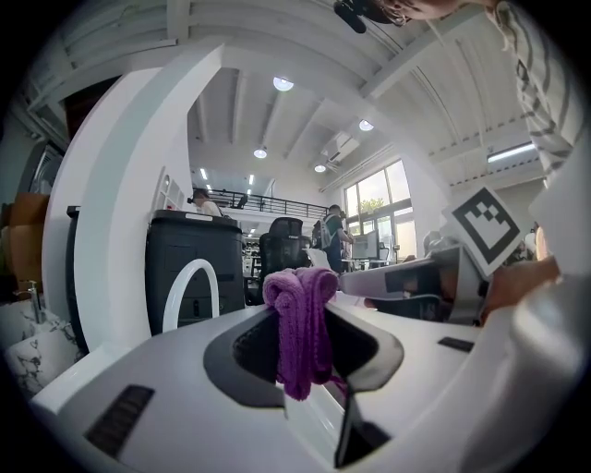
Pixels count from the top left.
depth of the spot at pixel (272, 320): 7.8 centimeters
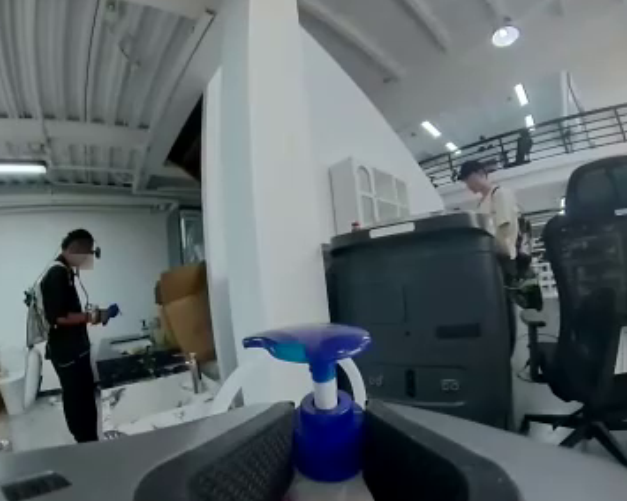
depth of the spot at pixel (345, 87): 263.3 centimeters
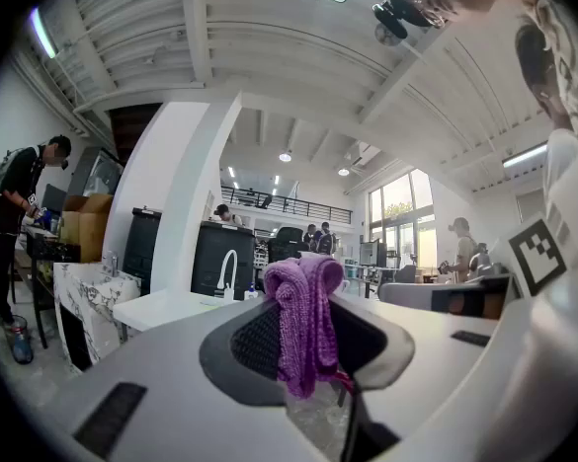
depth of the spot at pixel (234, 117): 124.8 centimeters
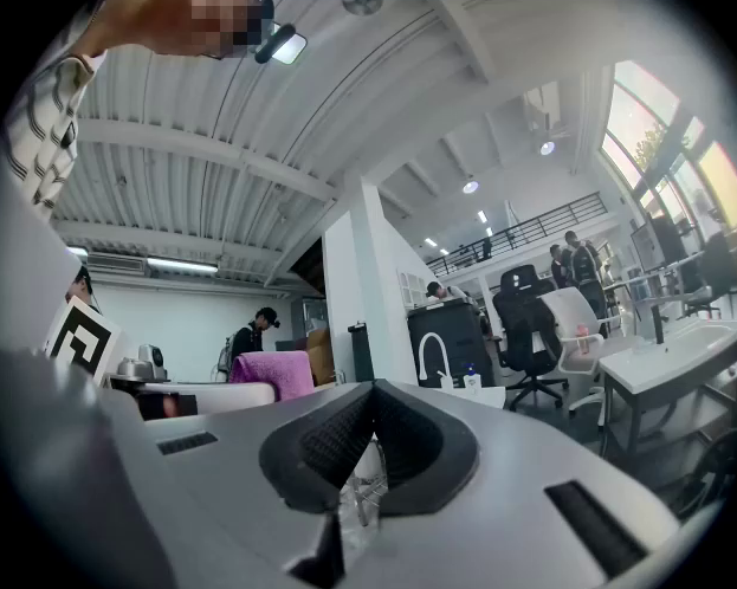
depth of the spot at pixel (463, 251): 583.1 centimeters
